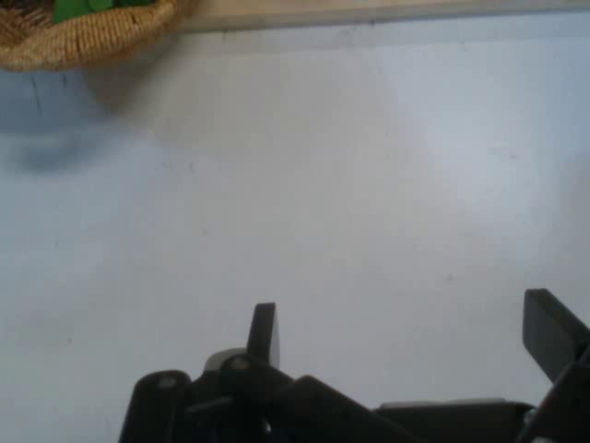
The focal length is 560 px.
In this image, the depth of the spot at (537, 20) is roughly 42.7 cm.
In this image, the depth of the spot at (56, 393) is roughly 38.6 cm.
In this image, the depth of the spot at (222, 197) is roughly 40.5 cm.
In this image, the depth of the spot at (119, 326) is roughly 39.2 cm.
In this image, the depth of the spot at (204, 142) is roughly 41.1 cm.
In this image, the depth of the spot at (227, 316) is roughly 39.4 cm.
